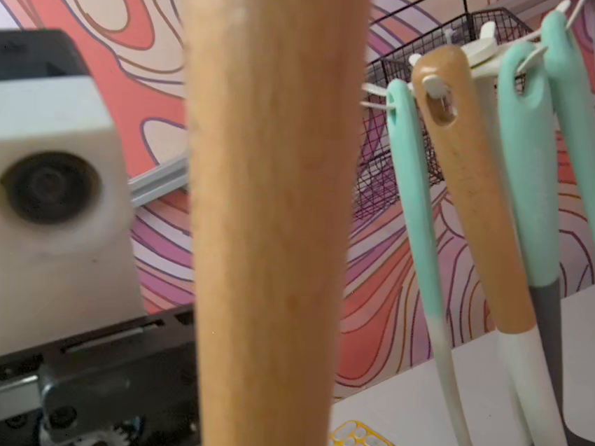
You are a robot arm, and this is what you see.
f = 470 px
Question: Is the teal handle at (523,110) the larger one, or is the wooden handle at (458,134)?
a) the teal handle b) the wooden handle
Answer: b)

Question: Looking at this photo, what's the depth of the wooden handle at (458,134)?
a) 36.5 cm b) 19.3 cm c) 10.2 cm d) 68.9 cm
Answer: b)

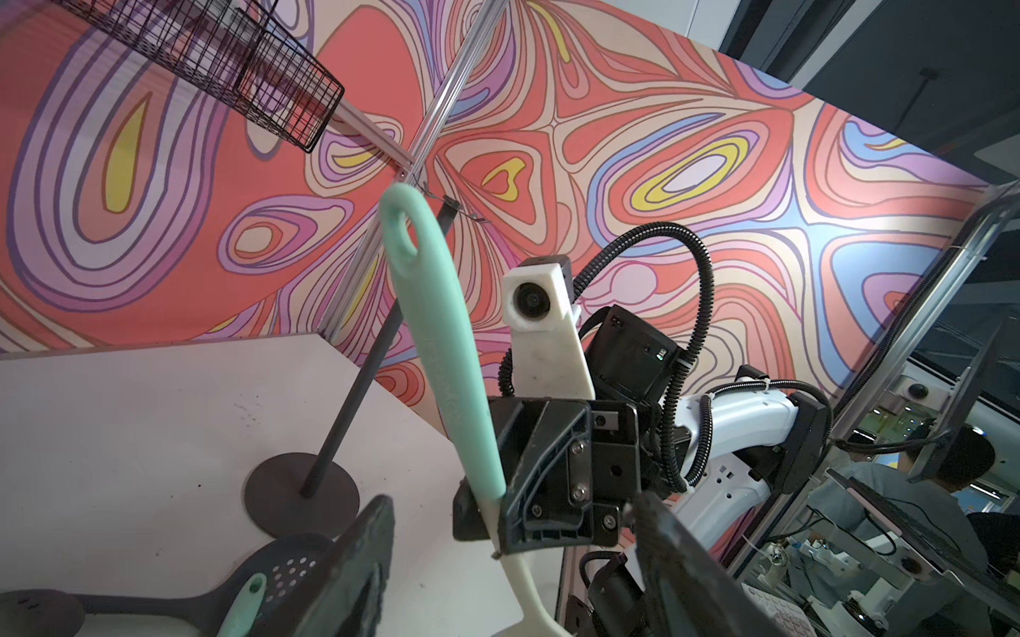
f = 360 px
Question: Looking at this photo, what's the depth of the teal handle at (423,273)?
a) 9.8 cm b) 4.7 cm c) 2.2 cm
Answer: a)

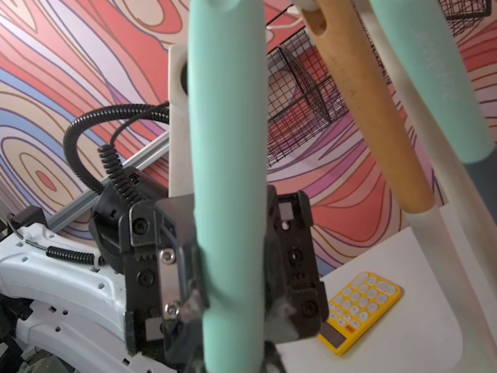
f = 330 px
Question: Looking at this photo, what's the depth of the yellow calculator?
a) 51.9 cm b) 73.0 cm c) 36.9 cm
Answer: a)

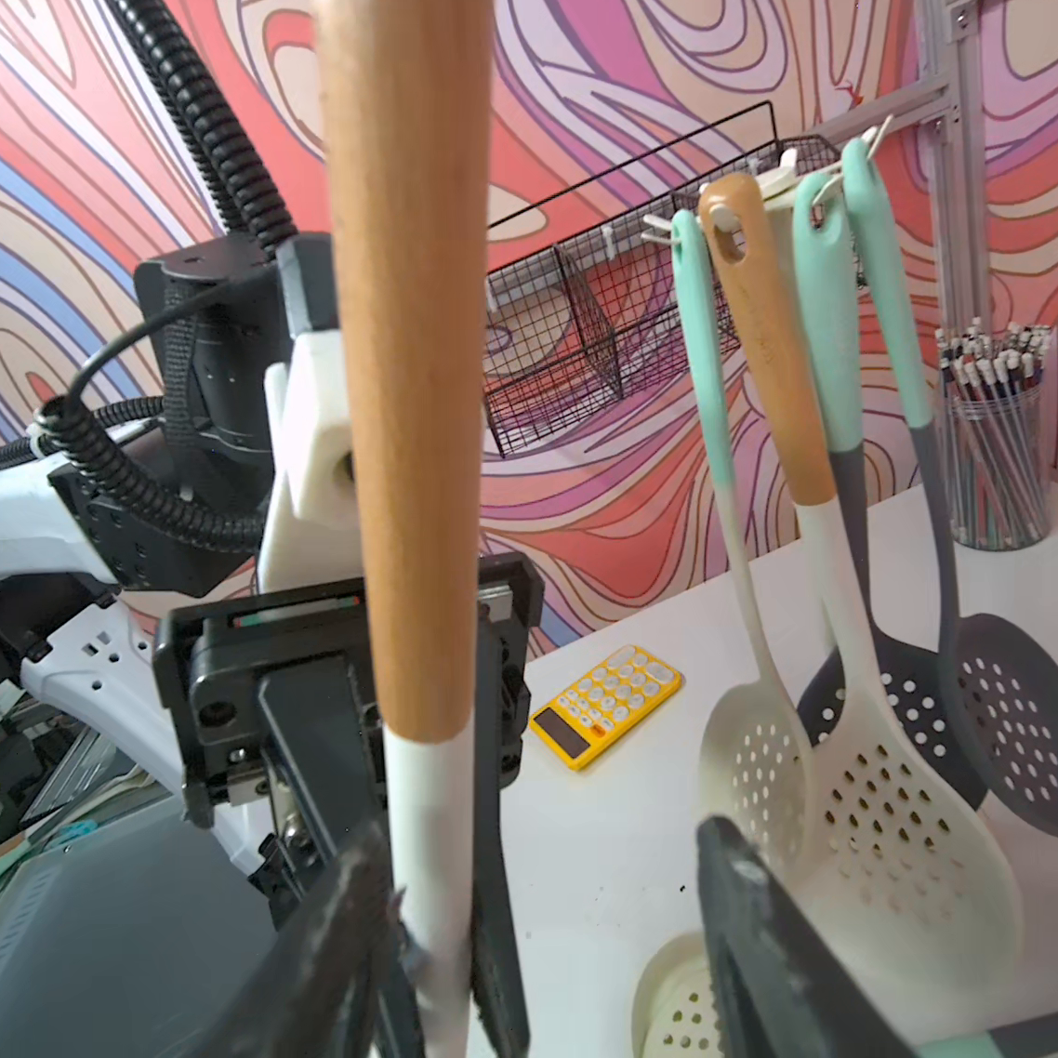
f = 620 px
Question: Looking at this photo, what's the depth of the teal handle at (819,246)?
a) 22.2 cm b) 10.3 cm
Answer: a)

